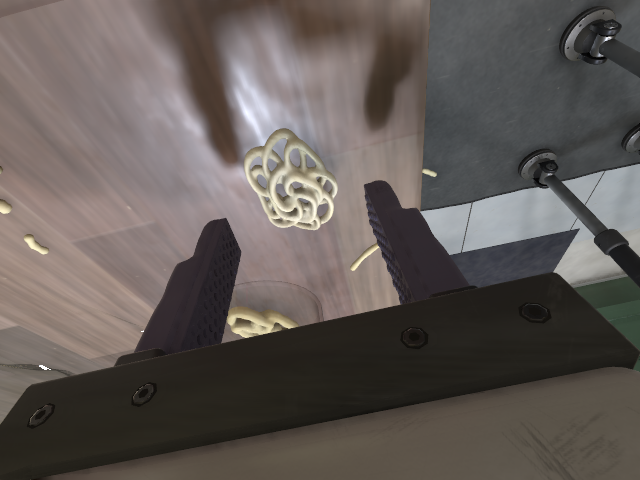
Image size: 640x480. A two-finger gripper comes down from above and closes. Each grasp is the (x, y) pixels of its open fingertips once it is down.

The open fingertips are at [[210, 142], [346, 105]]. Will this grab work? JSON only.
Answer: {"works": false, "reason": "slips"}

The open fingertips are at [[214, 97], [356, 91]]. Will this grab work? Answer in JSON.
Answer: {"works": false, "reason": "misses"}

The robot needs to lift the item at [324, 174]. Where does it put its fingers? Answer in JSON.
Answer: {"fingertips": [[239, 199], [355, 171]]}

